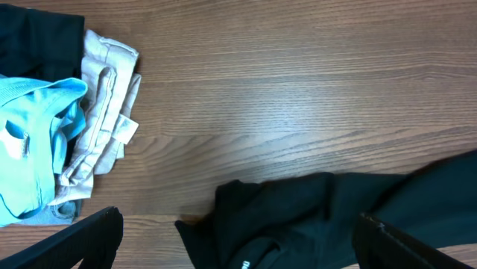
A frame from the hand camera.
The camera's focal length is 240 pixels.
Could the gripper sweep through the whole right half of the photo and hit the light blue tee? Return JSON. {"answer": "no"}
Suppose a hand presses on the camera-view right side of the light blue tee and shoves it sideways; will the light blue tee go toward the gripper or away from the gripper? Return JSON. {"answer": "away from the gripper"}
